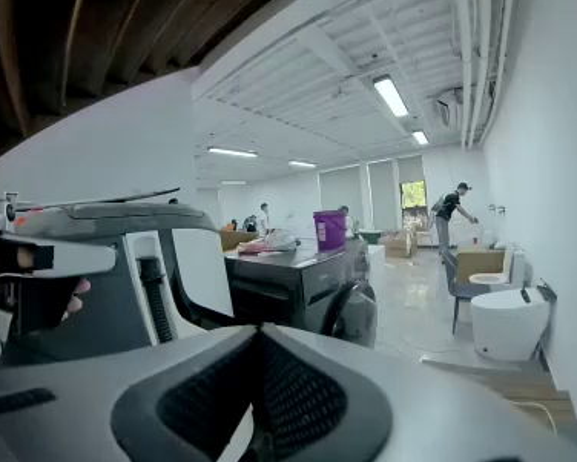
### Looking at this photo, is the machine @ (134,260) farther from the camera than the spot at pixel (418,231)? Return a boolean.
False

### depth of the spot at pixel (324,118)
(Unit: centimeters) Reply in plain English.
The depth of the spot at pixel (324,118) is 378.8 centimeters.

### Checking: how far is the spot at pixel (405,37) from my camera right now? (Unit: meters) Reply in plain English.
The spot at pixel (405,37) sits 1.709 meters from the camera.

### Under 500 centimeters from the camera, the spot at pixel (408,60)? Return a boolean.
True

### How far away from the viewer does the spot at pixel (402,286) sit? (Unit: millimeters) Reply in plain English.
The spot at pixel (402,286) is at a depth of 3409 millimeters.

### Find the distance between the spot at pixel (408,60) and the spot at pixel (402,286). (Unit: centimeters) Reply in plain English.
The distance separating the spot at pixel (408,60) and the spot at pixel (402,286) is roughly 304.0 centimeters.

